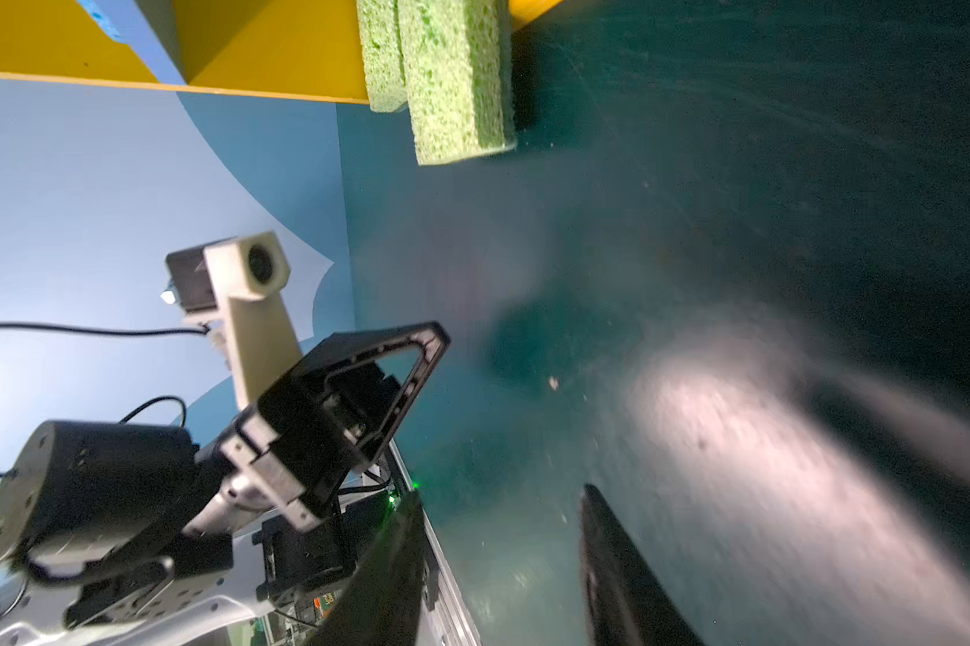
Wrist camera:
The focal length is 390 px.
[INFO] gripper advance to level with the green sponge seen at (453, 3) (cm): 11.4
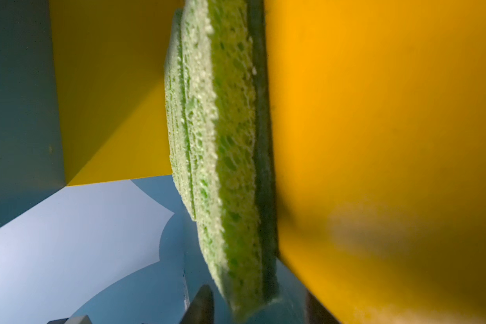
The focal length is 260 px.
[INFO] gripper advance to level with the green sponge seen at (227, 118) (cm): 1.1
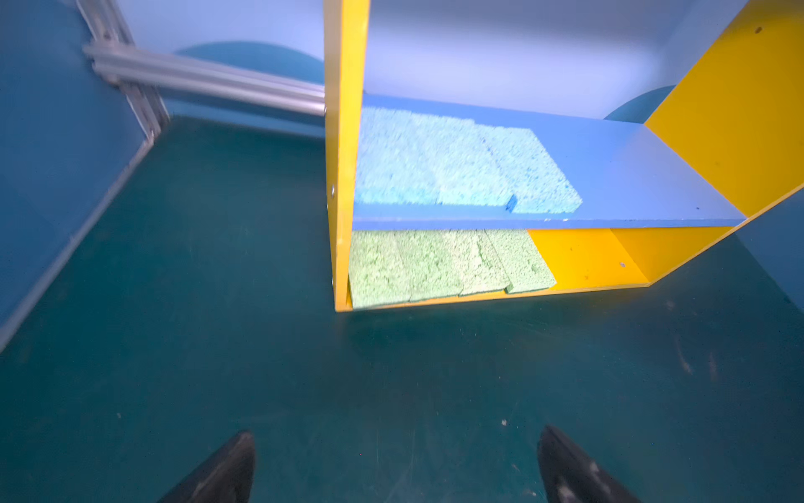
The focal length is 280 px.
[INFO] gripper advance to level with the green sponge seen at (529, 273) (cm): 26.8
